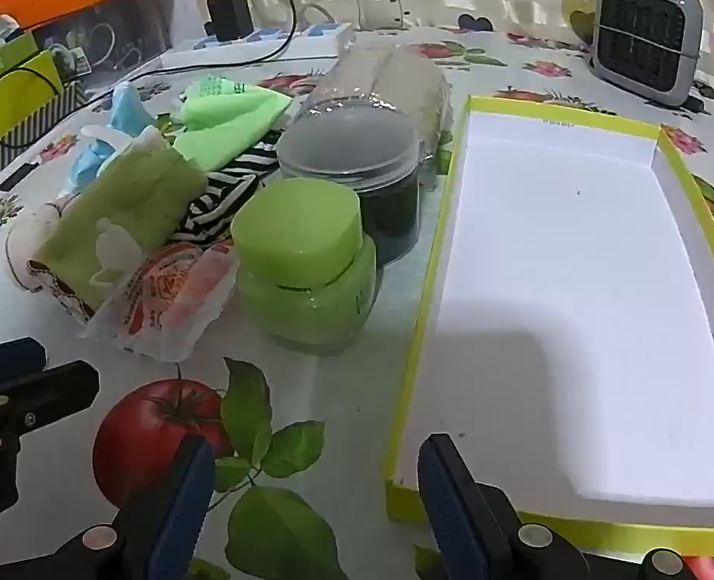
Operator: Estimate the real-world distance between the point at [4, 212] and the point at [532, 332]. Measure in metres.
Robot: Approximately 0.45 metres.
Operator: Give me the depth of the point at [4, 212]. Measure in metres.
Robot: Approximately 0.35 metres.
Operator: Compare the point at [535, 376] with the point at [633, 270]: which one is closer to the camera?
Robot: The point at [535, 376].
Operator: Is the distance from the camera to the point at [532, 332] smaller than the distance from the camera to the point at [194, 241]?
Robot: Yes.
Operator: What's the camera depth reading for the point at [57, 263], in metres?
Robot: Approximately 0.21 metres.
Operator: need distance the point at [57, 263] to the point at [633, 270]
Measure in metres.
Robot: Approximately 0.30 metres.
